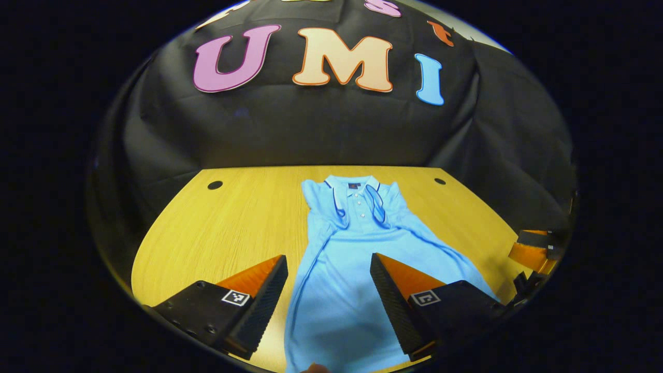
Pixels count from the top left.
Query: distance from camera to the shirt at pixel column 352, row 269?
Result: 23.8 centimeters
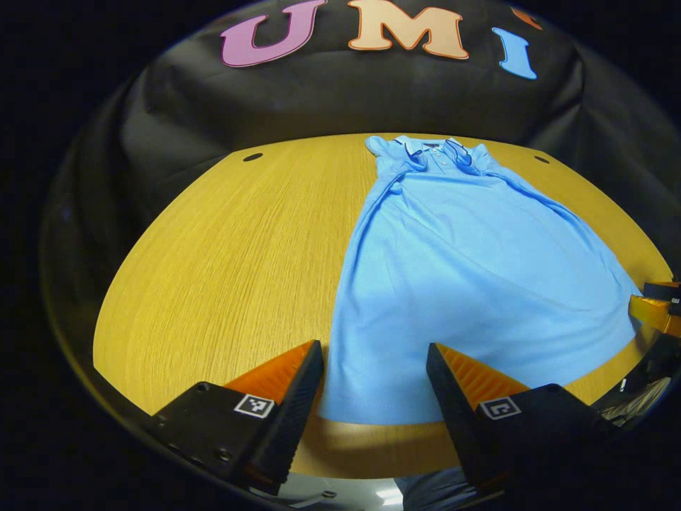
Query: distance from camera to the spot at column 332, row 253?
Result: 21.9 centimeters
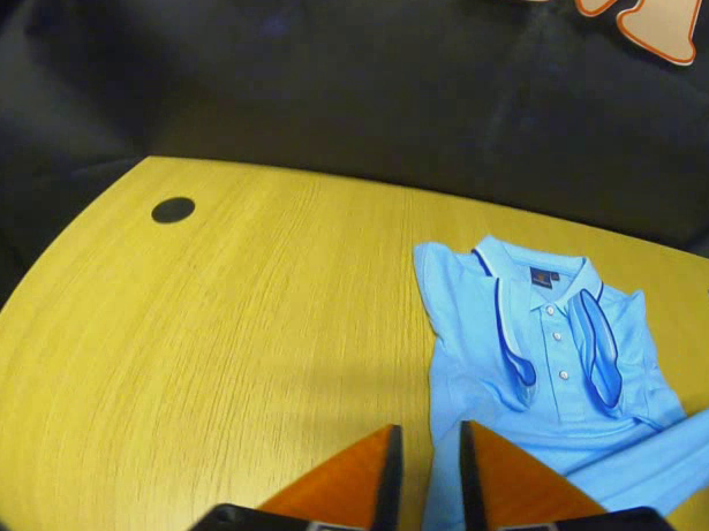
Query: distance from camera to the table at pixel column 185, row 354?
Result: 26.1 centimeters
